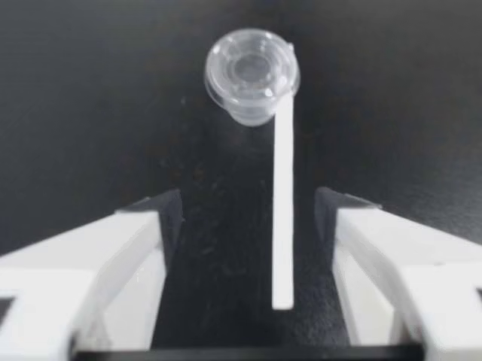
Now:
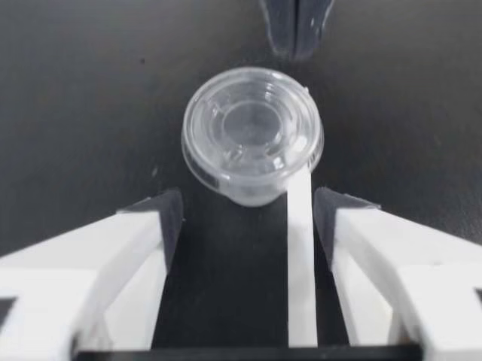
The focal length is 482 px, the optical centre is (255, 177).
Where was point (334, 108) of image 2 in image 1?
[308, 58]
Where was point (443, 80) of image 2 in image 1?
[384, 39]
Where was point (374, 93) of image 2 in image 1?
[335, 48]
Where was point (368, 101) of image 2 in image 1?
[331, 53]
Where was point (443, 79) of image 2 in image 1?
[383, 39]
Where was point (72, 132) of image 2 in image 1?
[131, 72]
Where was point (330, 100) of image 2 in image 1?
[305, 52]
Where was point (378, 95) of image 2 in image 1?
[338, 49]
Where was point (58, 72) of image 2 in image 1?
[118, 30]
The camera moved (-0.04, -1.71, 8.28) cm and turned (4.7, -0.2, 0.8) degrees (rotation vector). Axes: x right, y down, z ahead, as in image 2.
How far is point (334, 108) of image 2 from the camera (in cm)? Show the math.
In image 1: (308, 58)
Lens distortion: small
Without the rotation = (308, 58) rotated by (-4.7, 0.2, -0.8) degrees = (307, 98)
Parallax in x = 307 − 334 = -27 px
Pixels from centre = 307 − 255 = 52 px
Depth = (focal length × move right − pixels from centre × move ahead) / parallax = (482 × (-0.04) − 52 × 8.28) / (-27) = (-19.28 − 430.56) / (-27) = -449.84 / (-27) = 16.7 cm
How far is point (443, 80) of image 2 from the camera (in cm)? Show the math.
In image 1: (384, 39)
Lens distortion: small
Without the rotation = (384, 39) rotated by (-4.7, 0.2, -0.8) degrees = (382, 79)
Parallax in x = 382 − 443 = -61 px
Pixels from centre = 382 − 255 = 127 px
Depth = (focal length × move right − pixels from centre × move ahead) / parallax = (482 × (-0.04) − 127 × 8.28) / (-61) = (-19.28 − 1051.56) / (-61) = -1070.84 / (-61) = 17.6 cm
